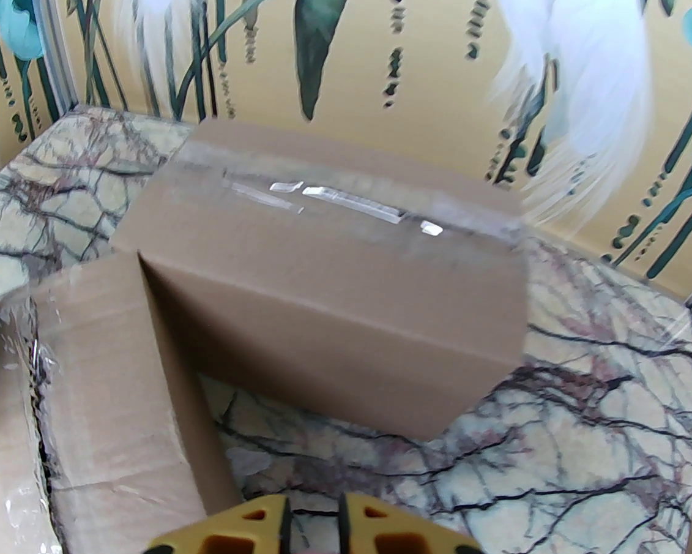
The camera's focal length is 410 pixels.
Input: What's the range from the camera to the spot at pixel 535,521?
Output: 27.5 cm
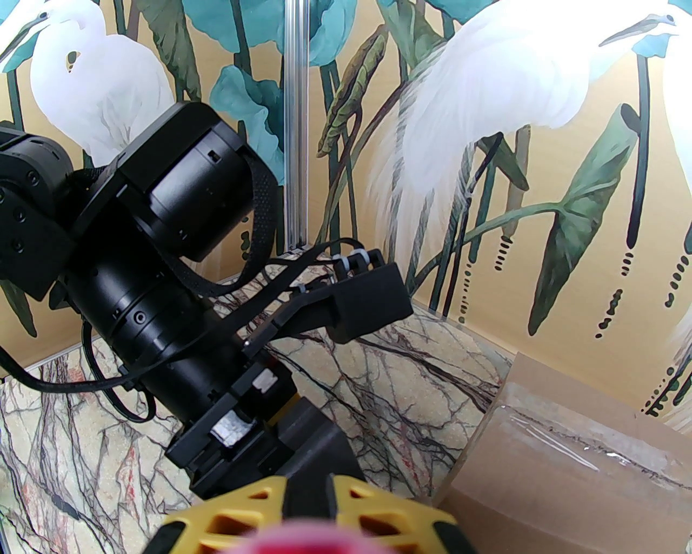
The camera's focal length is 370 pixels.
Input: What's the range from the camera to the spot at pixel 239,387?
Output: 14.9 cm
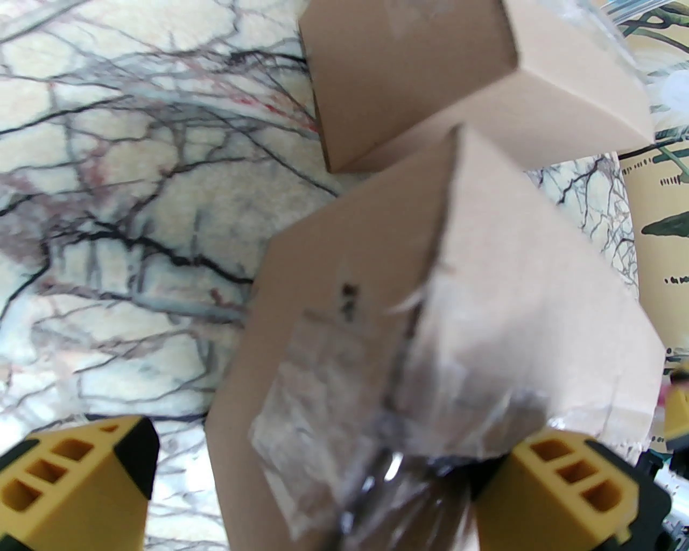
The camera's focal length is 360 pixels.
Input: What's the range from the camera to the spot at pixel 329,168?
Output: 23.7 cm
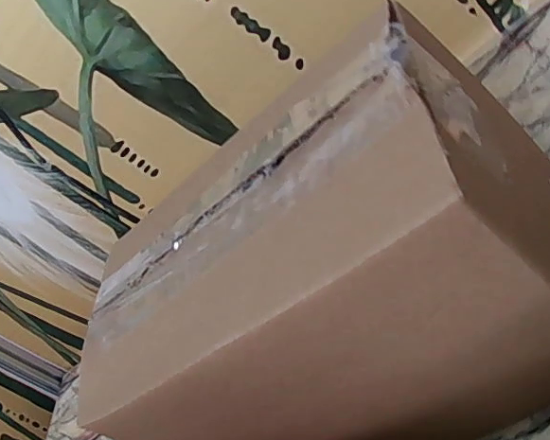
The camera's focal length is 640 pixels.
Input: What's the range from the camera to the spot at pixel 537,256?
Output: 21.7 cm
